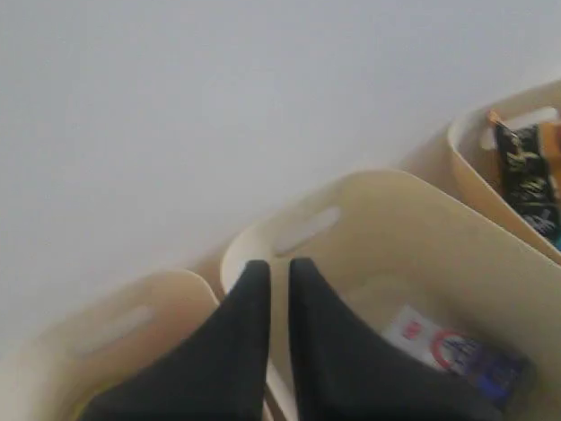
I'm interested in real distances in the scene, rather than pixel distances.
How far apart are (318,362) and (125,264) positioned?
32.0 centimetres

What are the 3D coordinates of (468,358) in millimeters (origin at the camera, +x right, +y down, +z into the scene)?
(136, 106, 327)

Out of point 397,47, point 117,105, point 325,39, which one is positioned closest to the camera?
point 117,105

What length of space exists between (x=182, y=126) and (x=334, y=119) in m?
0.123

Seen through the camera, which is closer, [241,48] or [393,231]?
[241,48]

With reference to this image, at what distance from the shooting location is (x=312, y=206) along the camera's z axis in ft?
1.280

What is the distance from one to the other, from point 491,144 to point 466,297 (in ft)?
0.521

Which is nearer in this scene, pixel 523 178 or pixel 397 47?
pixel 397 47

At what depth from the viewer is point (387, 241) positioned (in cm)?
40.0

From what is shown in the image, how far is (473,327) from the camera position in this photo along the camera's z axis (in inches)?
13.63

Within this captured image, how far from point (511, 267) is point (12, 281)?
34.2cm

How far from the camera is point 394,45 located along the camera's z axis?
33.9 centimetres

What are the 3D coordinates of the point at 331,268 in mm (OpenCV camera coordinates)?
(52, 59, 448)

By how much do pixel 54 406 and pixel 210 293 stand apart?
0.171 metres

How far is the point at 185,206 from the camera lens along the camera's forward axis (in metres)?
0.349

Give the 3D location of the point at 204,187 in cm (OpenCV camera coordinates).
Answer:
(-6.0, -1.8, 34.6)

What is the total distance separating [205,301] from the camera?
33.4cm

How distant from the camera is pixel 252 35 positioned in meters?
0.293

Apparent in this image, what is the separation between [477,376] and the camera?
316mm

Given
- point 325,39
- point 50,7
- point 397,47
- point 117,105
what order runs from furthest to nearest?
point 397,47, point 325,39, point 117,105, point 50,7

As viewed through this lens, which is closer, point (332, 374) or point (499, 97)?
point (332, 374)

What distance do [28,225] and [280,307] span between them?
0.744ft

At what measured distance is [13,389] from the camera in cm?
33.4
